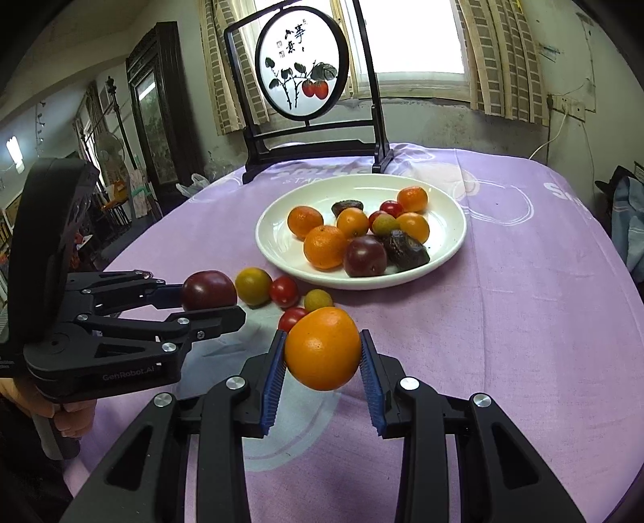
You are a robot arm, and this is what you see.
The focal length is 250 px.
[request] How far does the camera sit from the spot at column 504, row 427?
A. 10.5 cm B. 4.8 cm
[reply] B
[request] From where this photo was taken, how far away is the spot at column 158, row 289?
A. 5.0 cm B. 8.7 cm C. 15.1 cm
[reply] C
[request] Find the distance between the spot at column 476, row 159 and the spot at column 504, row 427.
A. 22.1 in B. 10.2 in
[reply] A
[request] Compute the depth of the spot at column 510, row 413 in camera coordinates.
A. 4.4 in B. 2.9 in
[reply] A
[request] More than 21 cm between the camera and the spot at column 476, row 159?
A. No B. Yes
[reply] B
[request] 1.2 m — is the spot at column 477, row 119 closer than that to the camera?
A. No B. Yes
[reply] B
